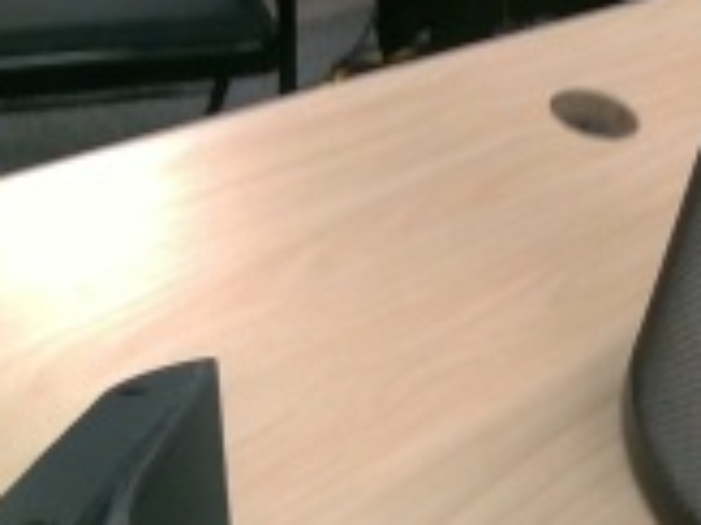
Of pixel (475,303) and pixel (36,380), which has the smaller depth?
pixel (36,380)

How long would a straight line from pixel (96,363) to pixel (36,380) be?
~2.0 centimetres

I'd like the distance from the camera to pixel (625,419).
~32.3 centimetres

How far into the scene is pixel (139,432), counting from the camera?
~8.4 centimetres

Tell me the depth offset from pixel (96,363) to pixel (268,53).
~73.8 centimetres

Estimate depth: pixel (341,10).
~196.6 centimetres

